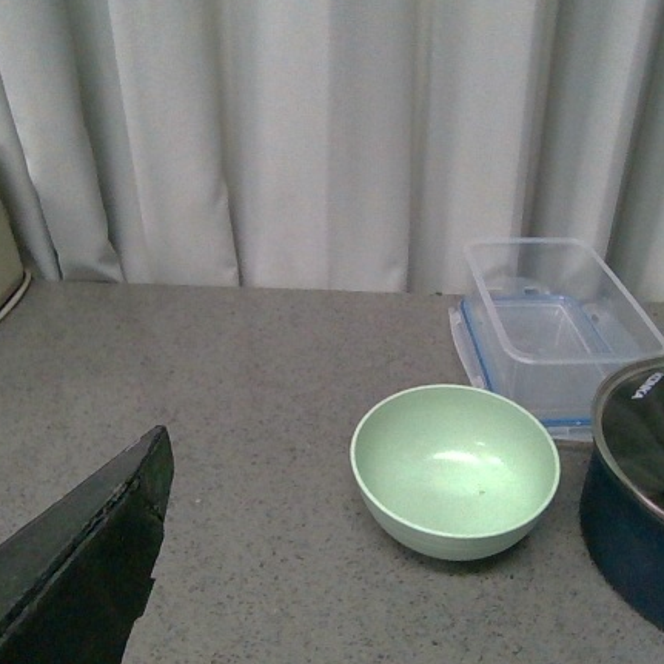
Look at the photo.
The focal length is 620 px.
I can touch the green bowl near (456, 466) with my fingertips by moving 5.9 centimeters right, 25.4 centimeters down and 25.0 centimeters forward.
